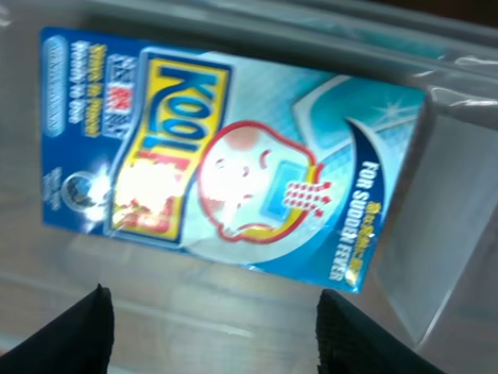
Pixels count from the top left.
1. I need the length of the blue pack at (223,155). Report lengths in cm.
I'd guess 16.7 centimeters.
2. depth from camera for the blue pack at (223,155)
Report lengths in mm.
158 millimeters from the camera.
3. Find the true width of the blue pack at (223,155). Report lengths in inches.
I'd say 3.8 inches.
